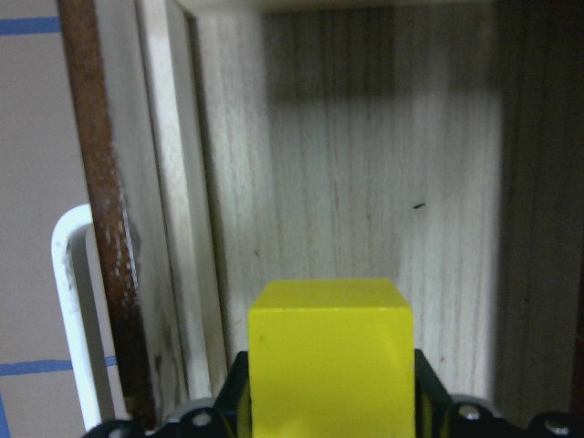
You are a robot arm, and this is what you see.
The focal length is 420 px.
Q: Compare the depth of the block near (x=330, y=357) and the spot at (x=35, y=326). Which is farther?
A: The spot at (x=35, y=326)
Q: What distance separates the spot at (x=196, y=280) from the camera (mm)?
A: Approx. 151 mm
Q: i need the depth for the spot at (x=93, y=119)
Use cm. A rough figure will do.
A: Approx. 11 cm
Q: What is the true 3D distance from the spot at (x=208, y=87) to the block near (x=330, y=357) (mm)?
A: Approx. 113 mm
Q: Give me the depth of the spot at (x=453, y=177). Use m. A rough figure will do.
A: Approx. 0.19 m
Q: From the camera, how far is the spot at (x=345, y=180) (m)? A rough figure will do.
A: Approx. 0.18 m
